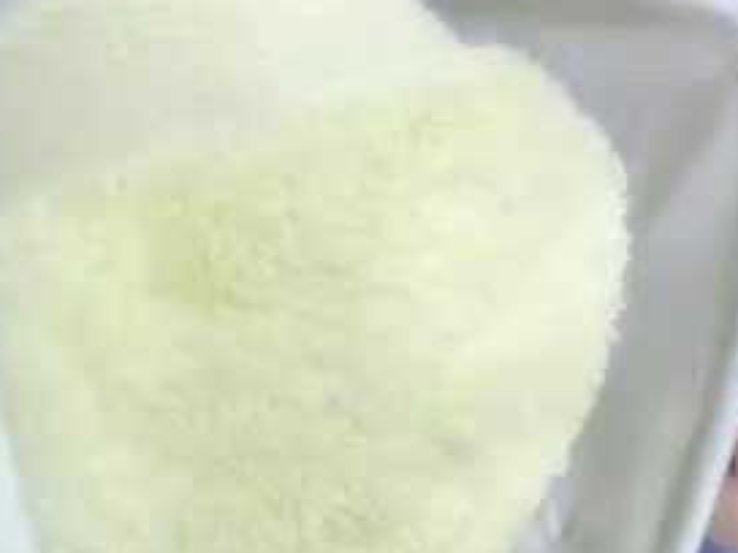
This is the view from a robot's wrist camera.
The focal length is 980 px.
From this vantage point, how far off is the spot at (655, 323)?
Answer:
It's 24.3 cm away.
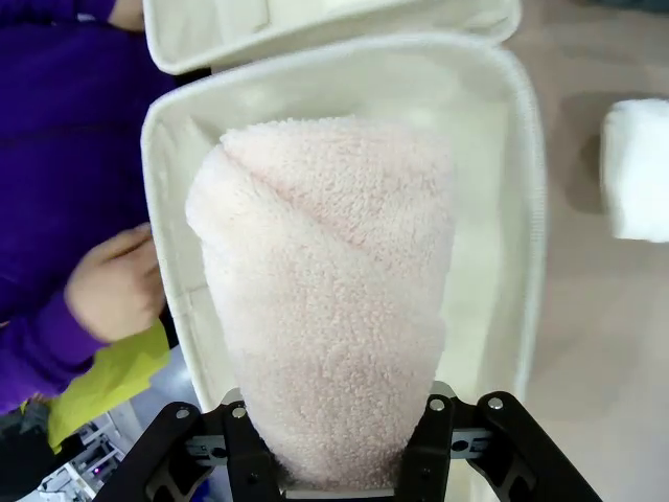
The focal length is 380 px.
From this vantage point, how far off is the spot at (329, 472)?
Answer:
It's 9.0 cm away.
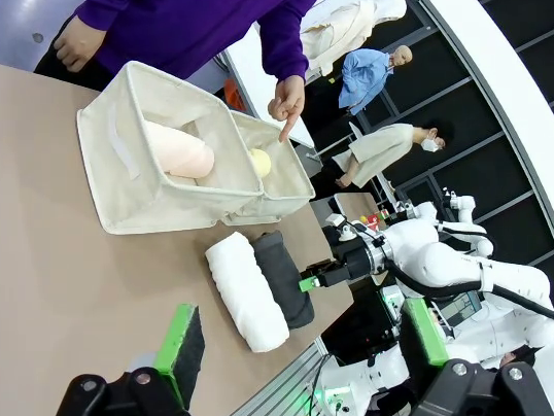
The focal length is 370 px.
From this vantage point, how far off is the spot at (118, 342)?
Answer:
It's 42.7 cm away.
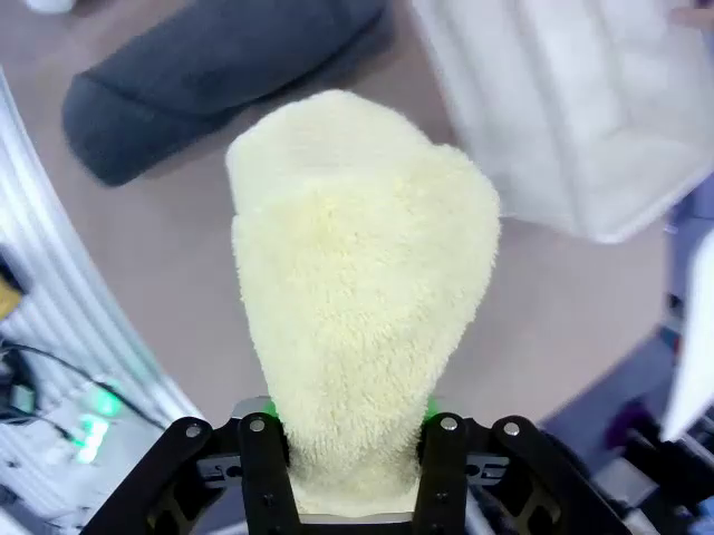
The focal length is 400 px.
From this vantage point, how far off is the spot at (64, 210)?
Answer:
It's 25.7 cm away.
